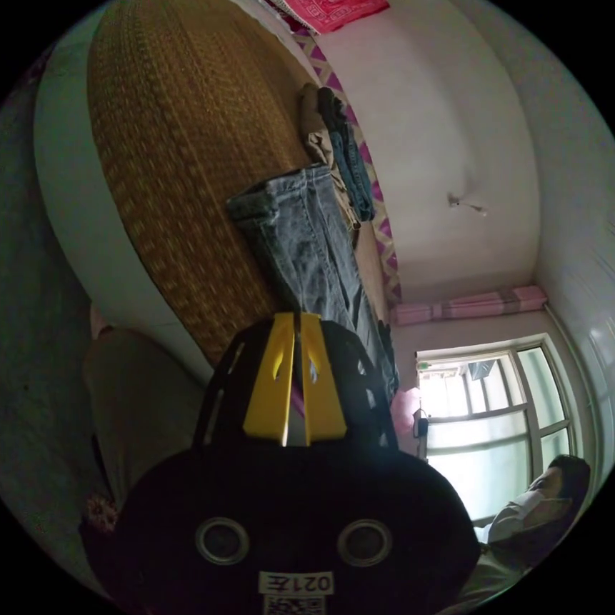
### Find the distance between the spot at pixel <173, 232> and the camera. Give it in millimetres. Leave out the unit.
155

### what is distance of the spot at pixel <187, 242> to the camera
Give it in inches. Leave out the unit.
6.4

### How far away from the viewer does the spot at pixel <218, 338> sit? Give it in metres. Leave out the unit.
0.215

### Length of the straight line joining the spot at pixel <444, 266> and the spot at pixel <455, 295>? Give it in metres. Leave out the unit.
0.537

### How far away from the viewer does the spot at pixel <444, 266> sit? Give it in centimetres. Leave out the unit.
237.6

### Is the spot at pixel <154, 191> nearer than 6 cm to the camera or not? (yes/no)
no

